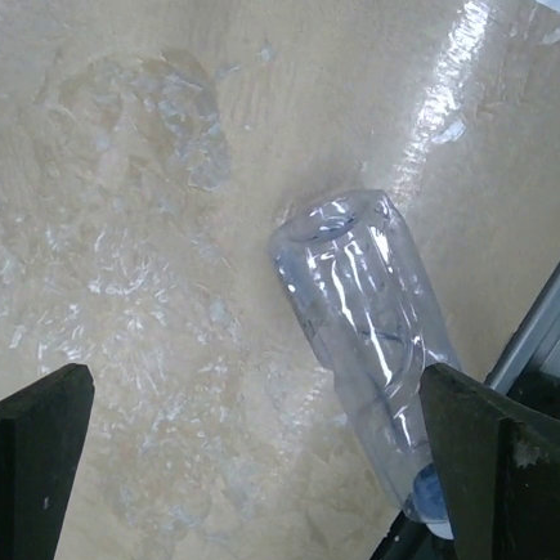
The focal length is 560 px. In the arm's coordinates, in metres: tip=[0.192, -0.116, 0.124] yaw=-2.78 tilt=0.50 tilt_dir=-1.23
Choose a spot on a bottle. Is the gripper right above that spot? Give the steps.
Bottle: pixel (344, 251)
Spot straight below the gripper: (255, 254)
Error right in the picture ≈ 0.036 m
Error up in the picture ≈ 0.009 m
Picture right, in the arm's axes = (cos(yaw), sin(yaw)) = (cos(-2.78), sin(-2.78)) = (-0.935, -0.354)
Picture up, in the arm's axes = (-sin(yaw), cos(yaw)) = (0.354, -0.935)
Move = error right * picture right + error up * picture up = 0.036 * (-0.935, -0.354) + 0.009 * (0.354, -0.935) = (-0.030, -0.021) m
New position = tip + move = (0.192, -0.116) + (-0.030, -0.021) = (0.162, -0.137) m
Length of the move = sqrt((-0.030)^2 + (-0.021)^2) = 0.037 m
Lined up (within 0.02 m)? 0.037 >= 0.02, so no
